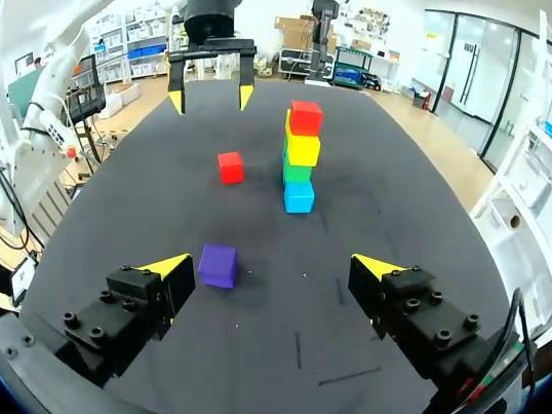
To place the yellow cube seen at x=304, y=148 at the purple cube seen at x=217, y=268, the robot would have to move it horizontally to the left in the image.
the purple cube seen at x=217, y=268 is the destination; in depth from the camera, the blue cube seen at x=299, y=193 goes closer
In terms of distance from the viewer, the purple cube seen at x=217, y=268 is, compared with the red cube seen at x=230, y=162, closer.
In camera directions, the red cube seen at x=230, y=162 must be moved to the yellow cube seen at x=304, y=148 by 9.2 cm right, 1.1 cm up and 5.5 cm back.
